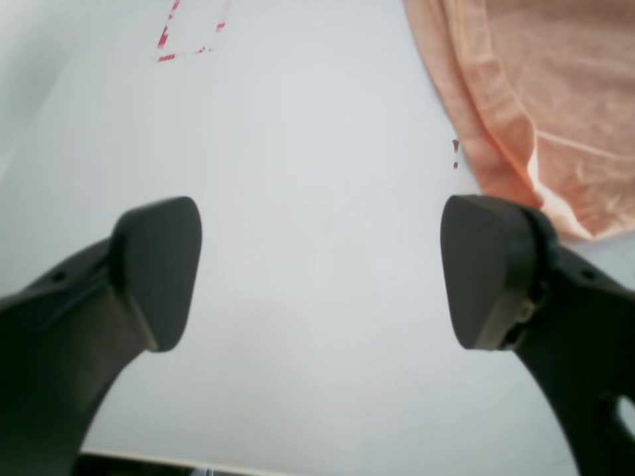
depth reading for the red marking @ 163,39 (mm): 422
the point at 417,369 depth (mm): 176
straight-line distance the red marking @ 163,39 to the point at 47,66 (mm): 253
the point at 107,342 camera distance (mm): 74
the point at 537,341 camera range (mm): 71
